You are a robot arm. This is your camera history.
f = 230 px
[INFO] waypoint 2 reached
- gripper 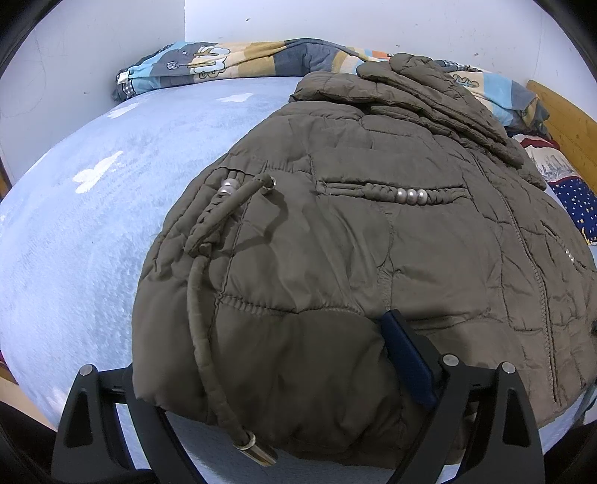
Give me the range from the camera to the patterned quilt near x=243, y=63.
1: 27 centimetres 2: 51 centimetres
2: 51 centimetres

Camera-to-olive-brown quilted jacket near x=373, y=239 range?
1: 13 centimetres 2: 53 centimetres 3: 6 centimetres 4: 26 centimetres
1: 13 centimetres

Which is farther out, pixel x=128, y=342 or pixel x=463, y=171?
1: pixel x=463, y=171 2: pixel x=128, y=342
1: pixel x=463, y=171

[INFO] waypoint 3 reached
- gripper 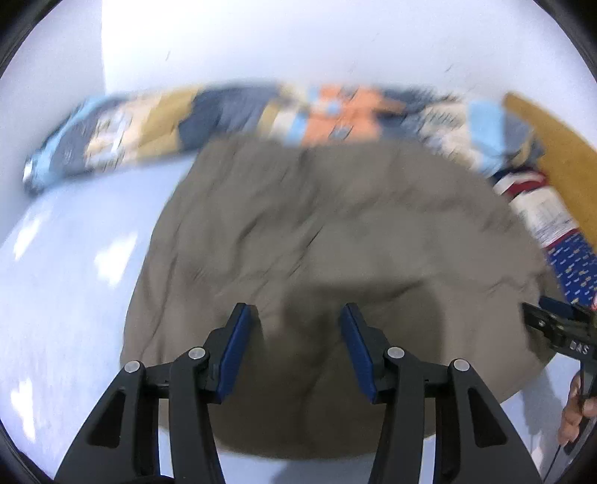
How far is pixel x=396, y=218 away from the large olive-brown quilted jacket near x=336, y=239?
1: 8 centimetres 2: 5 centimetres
2: 5 centimetres

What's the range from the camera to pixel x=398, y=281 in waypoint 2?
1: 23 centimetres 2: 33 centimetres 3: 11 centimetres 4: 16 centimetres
3: 11 centimetres

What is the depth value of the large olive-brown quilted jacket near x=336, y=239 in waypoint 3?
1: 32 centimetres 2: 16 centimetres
2: 16 centimetres

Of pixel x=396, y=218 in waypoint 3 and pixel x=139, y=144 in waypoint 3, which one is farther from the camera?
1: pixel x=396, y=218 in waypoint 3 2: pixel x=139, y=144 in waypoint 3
2: pixel x=139, y=144 in waypoint 3

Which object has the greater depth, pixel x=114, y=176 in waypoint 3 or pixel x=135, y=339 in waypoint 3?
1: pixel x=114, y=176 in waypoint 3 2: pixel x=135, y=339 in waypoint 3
1: pixel x=114, y=176 in waypoint 3

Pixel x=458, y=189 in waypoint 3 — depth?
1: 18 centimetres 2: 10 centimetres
1: 18 centimetres

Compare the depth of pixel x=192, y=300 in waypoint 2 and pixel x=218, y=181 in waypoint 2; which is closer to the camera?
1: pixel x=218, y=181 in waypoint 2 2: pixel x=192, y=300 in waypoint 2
2: pixel x=192, y=300 in waypoint 2

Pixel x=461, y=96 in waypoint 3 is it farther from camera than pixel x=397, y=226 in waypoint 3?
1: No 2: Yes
2: Yes

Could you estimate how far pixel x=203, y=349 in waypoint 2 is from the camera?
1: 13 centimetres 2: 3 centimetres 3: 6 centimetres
3: 6 centimetres

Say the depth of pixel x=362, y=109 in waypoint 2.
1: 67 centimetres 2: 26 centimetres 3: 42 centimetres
2: 26 centimetres

